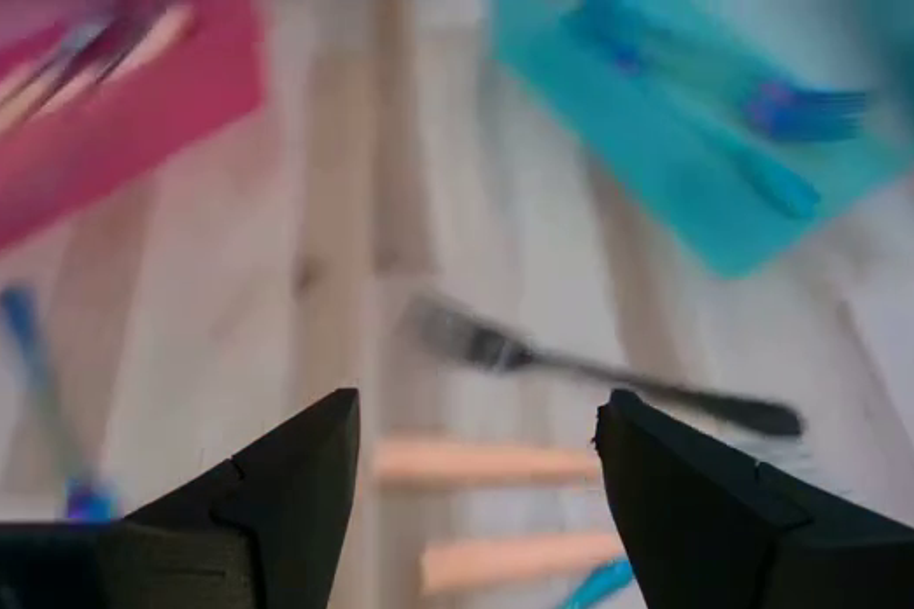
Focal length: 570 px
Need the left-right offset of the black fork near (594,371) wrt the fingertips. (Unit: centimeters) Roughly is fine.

8 centimeters right.

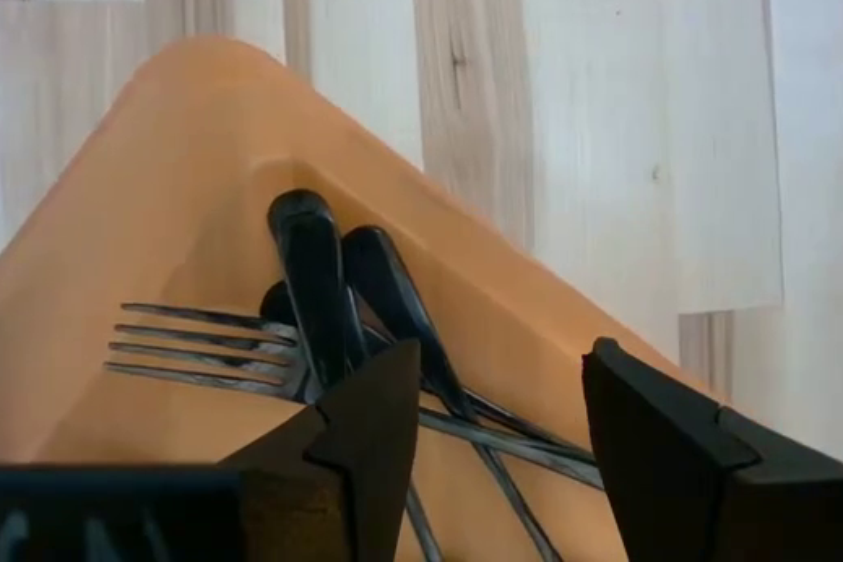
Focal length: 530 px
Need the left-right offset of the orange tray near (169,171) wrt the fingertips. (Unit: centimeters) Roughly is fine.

10 centimeters left.

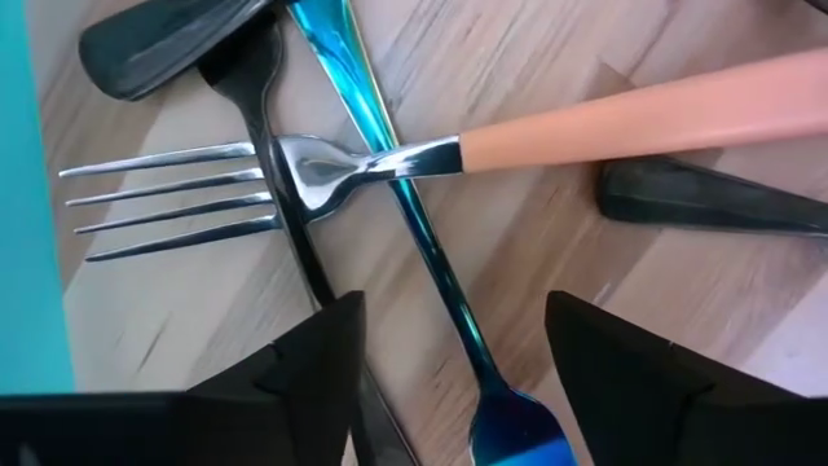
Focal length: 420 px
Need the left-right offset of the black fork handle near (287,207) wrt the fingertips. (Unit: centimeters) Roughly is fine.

5 centimeters left.

